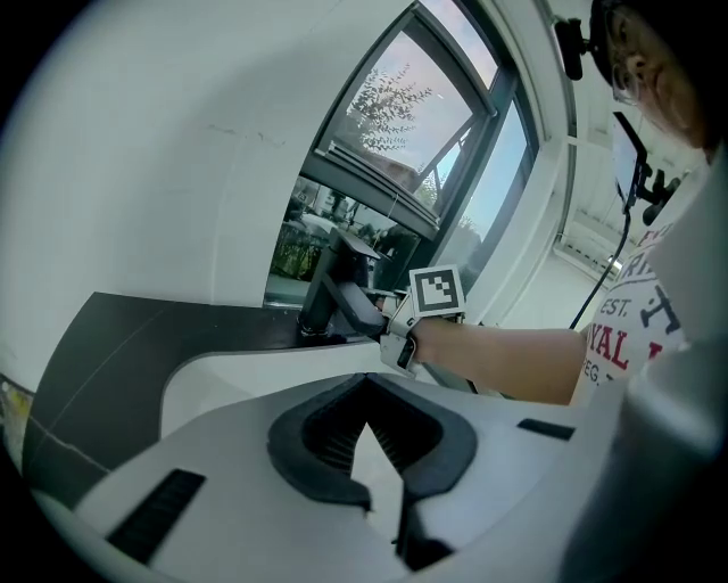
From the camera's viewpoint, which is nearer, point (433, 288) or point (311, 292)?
point (433, 288)

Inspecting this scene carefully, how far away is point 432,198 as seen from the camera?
0.802 meters

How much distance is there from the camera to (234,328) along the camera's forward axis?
0.761 feet

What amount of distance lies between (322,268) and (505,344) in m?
0.273

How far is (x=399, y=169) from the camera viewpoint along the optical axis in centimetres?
63.2

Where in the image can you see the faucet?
(328, 295)

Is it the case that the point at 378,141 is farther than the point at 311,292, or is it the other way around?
the point at 378,141

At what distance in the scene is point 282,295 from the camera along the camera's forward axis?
816mm

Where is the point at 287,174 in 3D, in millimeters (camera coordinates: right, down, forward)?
(-119, -176, 223)

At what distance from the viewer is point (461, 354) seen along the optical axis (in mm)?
199

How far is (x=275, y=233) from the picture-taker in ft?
0.869

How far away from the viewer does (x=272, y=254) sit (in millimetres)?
280

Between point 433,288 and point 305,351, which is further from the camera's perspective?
point 305,351

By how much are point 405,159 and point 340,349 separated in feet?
2.490

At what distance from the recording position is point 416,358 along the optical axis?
0.236 meters

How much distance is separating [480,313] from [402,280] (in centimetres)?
98.6

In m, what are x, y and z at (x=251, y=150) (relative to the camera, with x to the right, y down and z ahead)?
(-0.160, -0.196, 0.178)

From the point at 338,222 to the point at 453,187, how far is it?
2.168ft
